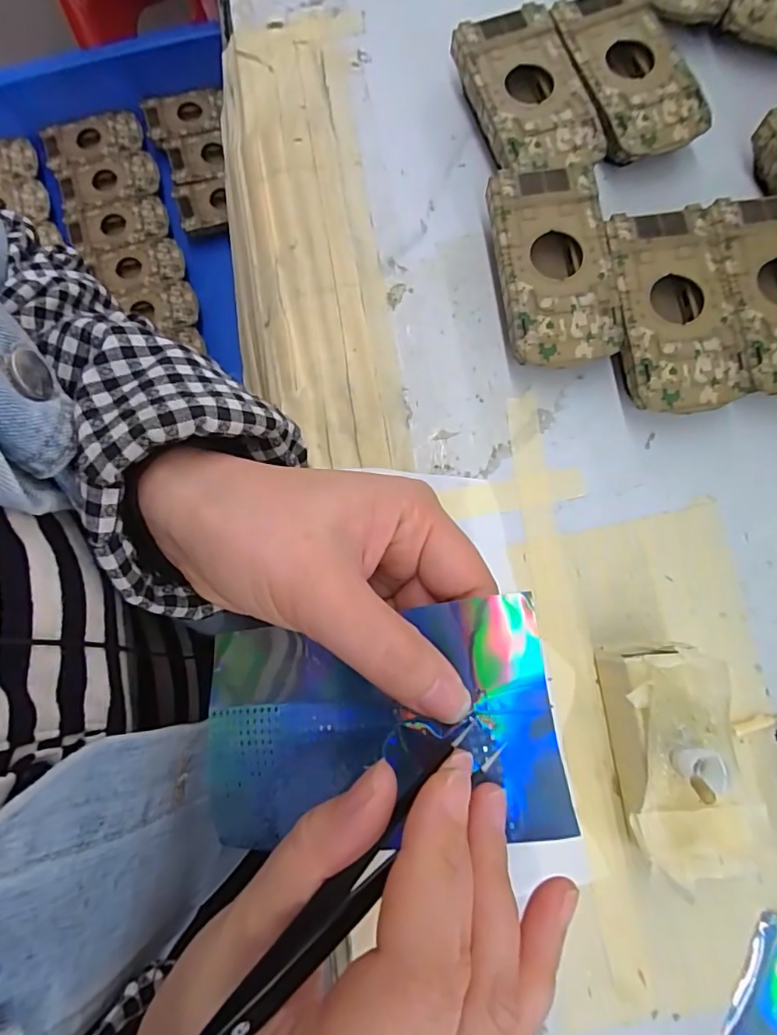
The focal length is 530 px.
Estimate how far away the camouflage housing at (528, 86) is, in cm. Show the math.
Endpoints: (494, 17), (562, 167)
Real size ≈ 8.6 cm
Size in the image = √((562 − 494)² + (167 − 17)²) = 165 px
Depth = focal length × real size ÷ size in the image = 530 × 8.6 ÷ 165 = 27.6 cm
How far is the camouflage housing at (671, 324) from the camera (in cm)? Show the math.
Endpoints: (653, 214), (693, 412)
Real size ≈ 9.6 cm
Size in the image = √((693 − 653)² + (412 − 214)²) = 202 px
Depth = focal length × real size ÷ size in the image = 530 × 9.6 ÷ 202 = 25.2 cm
